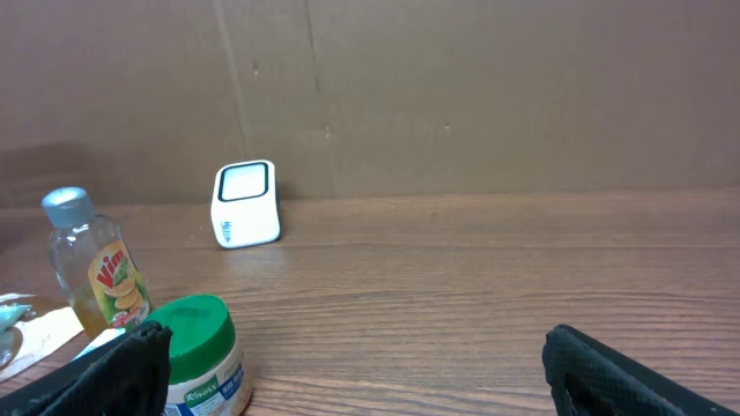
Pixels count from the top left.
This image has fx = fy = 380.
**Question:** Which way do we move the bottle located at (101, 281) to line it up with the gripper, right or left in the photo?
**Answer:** right

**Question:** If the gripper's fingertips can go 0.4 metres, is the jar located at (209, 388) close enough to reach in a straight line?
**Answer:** yep

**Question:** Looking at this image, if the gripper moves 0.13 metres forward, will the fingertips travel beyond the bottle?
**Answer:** nope

